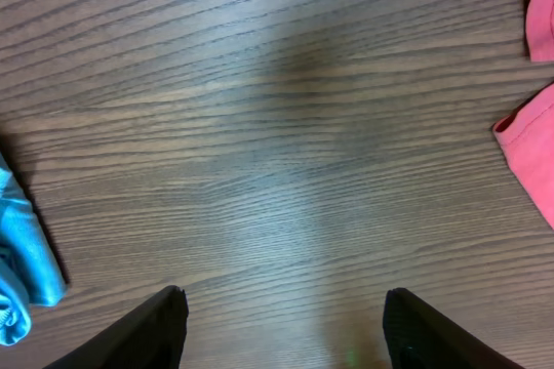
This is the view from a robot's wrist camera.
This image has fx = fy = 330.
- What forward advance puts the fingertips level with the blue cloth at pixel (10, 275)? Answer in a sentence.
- The blue cloth at pixel (10, 275) lies ahead of the gripper tips, along the gripper axis, by 13.8 centimetres.
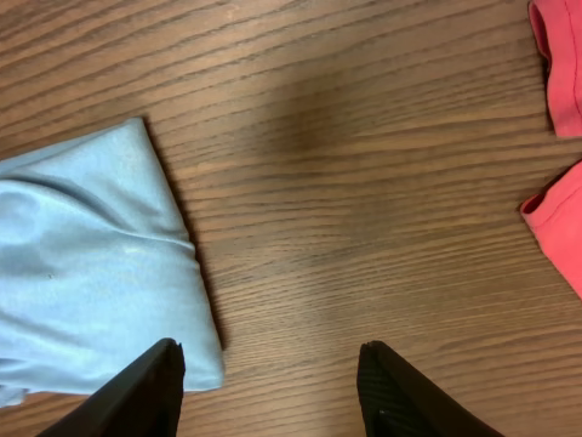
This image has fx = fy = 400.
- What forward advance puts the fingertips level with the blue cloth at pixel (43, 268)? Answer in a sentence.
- The blue cloth at pixel (43, 268) lies ahead of the gripper tips, along the gripper axis, by 13.9 centimetres.
